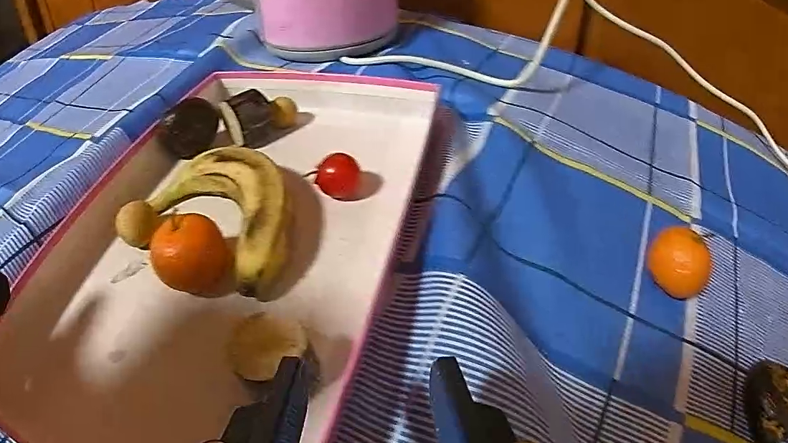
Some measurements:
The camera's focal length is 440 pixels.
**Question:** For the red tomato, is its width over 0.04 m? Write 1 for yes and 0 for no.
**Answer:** 0

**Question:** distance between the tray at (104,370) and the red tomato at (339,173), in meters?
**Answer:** ~0.164 m.

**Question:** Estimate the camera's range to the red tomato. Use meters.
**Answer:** ~0.243 m.

